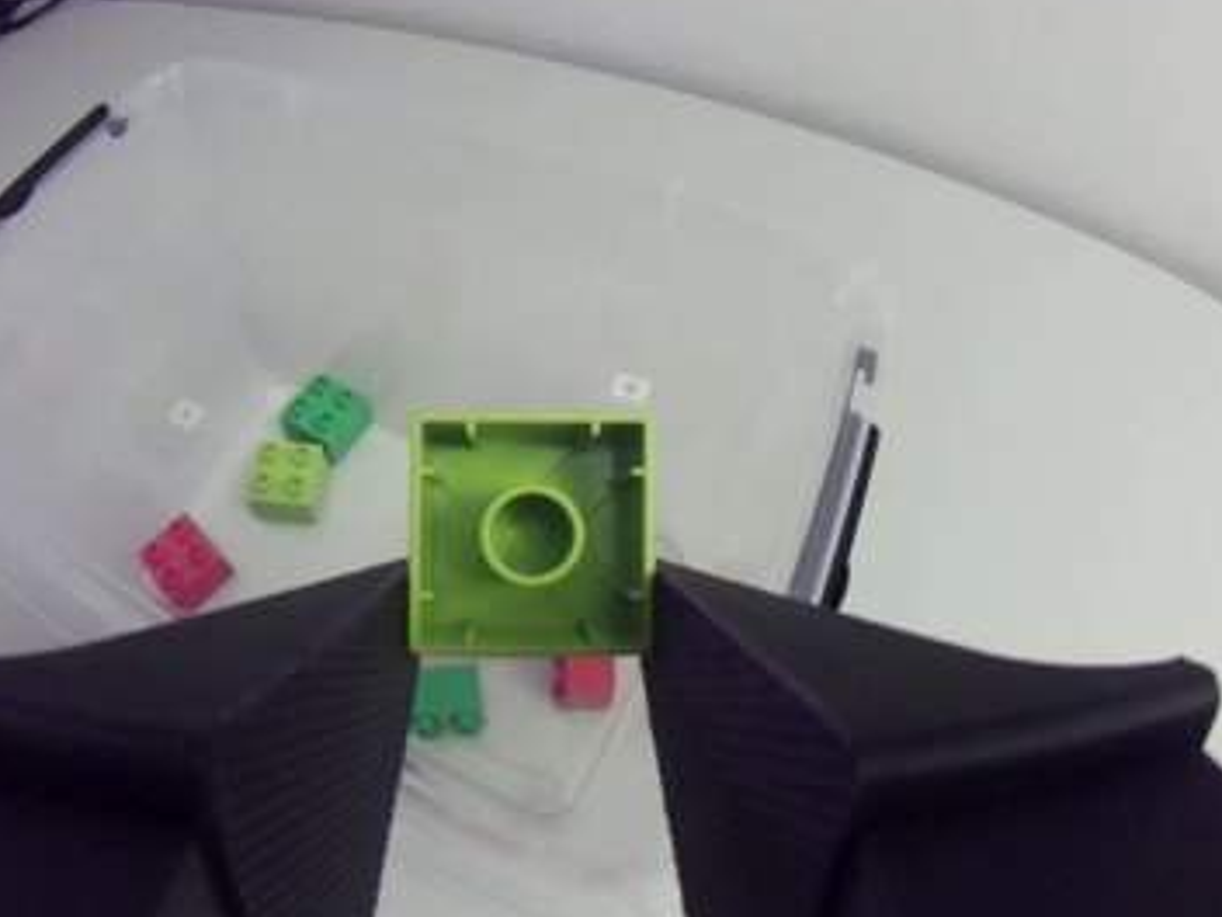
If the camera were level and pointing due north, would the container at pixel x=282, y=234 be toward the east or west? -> West
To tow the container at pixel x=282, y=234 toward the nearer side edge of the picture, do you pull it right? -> No
